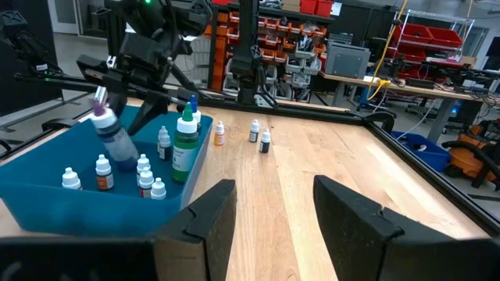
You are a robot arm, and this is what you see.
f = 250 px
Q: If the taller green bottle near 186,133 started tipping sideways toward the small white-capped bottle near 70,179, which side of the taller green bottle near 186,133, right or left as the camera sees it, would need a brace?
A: left
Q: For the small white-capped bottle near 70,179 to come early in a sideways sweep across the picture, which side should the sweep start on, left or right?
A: left
